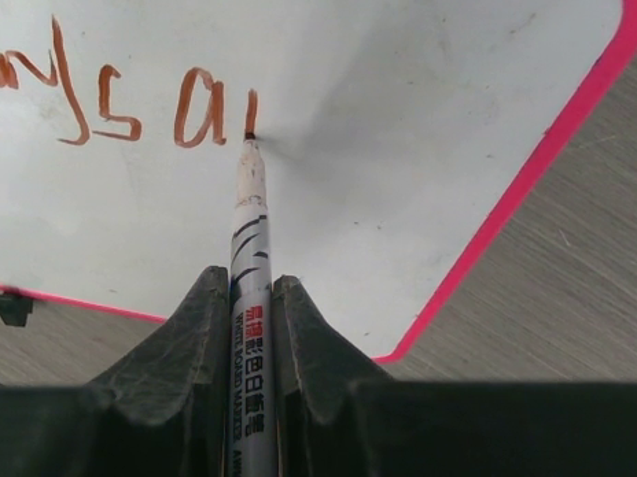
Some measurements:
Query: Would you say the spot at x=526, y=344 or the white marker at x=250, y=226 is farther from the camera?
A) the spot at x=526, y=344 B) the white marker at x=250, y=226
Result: A
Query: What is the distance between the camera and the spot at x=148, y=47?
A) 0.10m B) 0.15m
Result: B
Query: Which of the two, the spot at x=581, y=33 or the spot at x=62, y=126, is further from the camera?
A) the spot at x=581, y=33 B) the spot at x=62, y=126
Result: B
